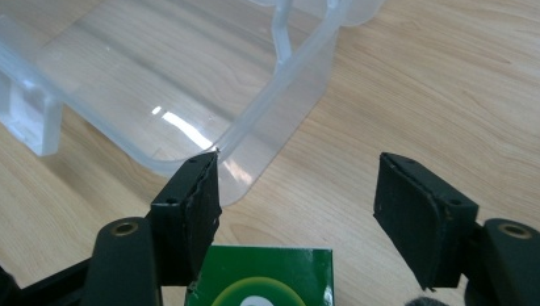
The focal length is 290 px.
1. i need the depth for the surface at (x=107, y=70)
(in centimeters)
Its depth is about 31.2 centimeters.
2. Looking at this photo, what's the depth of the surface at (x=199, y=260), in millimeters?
77 millimeters or so.
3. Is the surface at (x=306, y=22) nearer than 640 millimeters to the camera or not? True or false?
true
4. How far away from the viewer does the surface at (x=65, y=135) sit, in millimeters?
Its depth is about 280 millimeters.
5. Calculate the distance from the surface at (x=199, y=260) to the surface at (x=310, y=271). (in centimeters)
Best guess: 8.2 centimeters.
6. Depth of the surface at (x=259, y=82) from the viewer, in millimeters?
That's 290 millimeters.
